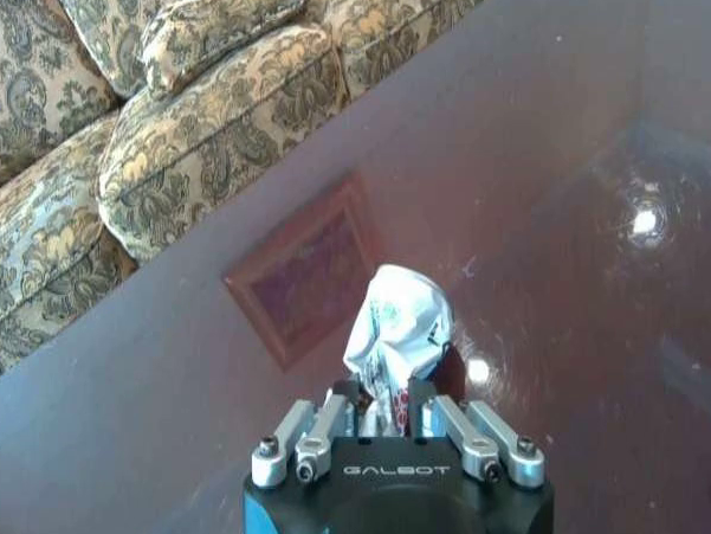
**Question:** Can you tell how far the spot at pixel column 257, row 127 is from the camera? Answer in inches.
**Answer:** 31.8

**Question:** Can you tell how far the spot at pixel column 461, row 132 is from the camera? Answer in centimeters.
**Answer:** 40.6

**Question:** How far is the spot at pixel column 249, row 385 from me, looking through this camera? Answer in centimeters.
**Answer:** 32.2

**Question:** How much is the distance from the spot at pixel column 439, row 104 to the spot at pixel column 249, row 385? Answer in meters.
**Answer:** 0.315

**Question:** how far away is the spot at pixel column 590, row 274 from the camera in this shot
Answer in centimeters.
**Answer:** 26.1

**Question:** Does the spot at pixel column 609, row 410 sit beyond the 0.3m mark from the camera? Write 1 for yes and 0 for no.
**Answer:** 0

